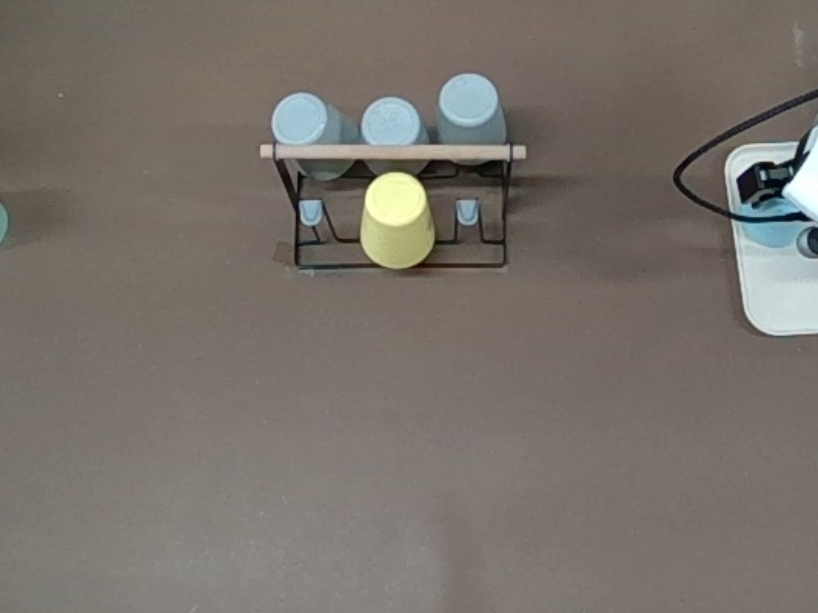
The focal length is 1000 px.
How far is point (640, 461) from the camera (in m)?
1.04
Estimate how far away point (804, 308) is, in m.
1.09
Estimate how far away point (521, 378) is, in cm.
106.8
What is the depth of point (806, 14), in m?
1.21
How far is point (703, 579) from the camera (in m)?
1.00
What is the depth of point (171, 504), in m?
1.02
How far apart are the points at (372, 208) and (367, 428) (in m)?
0.25
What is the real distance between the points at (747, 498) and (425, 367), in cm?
35.6
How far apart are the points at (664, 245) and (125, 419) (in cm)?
60.9
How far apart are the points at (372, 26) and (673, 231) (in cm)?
43.0
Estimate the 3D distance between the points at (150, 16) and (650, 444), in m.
0.76
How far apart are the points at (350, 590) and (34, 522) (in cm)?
32.8
